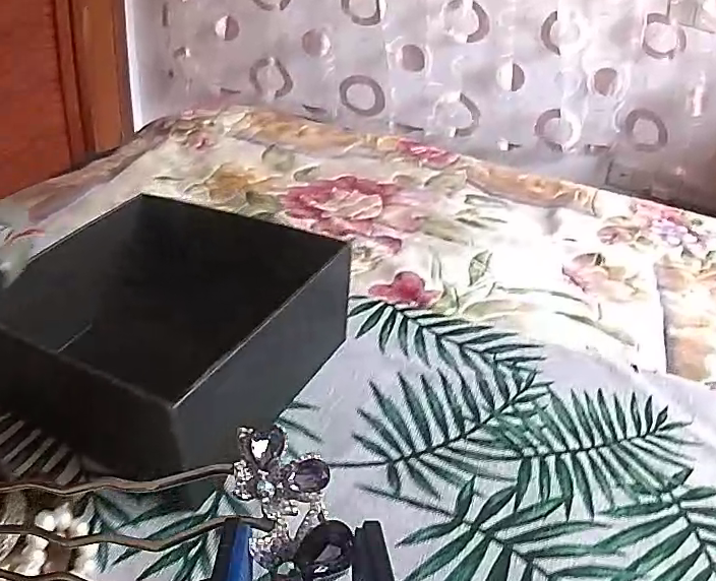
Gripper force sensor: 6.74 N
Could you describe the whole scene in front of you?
An open black box sits on a surface covered with green leaf-print fabric, with a floral fabric behind it. Near the bottom, a sparkly ornament with dark gems and wavy metal strands is at the gripper's jaws. A pale curtain with circle patterns hangs in the background, beside reddish-brown wood on the left.
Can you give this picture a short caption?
Open black box on patterned fabric
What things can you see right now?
I can see an open black box, a jeweled ornament with wavy metal strands, leaf-print and floral fabrics, a patterned curtain and some reddish-brown wood.
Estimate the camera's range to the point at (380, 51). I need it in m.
1.967
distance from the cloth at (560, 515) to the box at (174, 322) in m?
0.204
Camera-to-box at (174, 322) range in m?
0.307
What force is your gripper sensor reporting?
6.74 N
